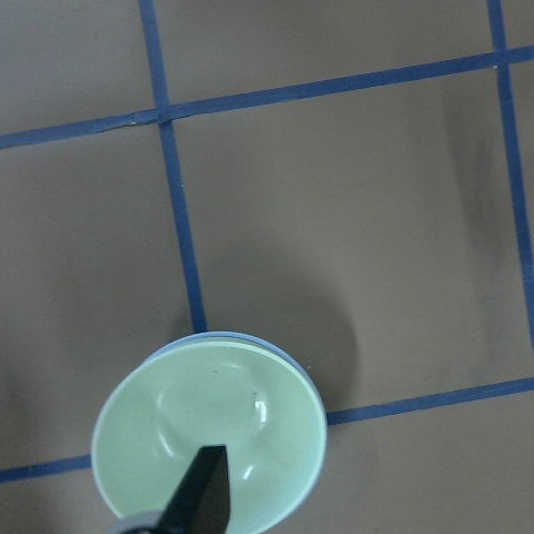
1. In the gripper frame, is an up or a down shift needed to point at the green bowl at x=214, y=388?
down
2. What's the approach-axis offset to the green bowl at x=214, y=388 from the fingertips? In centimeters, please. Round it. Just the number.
20
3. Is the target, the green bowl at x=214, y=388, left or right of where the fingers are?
left
